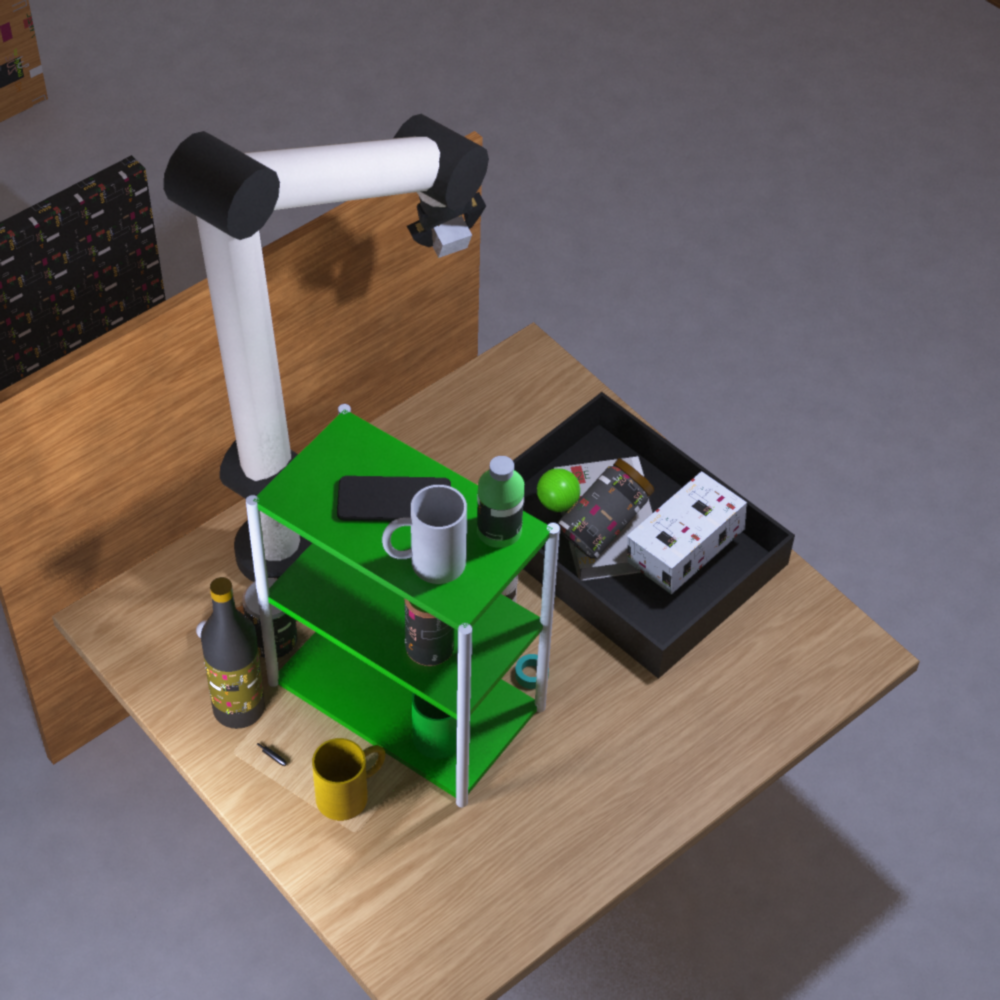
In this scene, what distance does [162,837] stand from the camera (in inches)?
138.19

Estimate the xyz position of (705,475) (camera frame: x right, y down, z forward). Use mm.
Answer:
(314, -37, 3084)

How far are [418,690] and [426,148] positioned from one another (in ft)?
2.387

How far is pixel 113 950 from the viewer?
3378 mm

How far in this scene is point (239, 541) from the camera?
10.091ft

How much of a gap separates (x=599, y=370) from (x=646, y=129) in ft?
2.476

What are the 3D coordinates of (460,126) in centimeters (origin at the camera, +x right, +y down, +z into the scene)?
(-9.1, -85.9, 464.9)

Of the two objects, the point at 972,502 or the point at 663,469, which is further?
the point at 972,502

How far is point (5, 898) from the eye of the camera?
3.432 meters

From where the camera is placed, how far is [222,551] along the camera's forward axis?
10.193 feet

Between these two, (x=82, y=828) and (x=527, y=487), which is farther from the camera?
(x=82, y=828)

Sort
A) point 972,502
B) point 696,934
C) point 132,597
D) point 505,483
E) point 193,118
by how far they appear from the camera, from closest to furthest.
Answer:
point 505,483
point 132,597
point 696,934
point 972,502
point 193,118

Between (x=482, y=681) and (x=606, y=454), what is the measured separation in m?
0.648

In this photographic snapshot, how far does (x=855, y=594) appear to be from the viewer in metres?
3.864

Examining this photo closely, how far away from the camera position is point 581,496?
3045 mm

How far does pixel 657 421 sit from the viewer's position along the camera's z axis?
411.8 centimetres

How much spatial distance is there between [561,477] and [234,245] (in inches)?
30.25
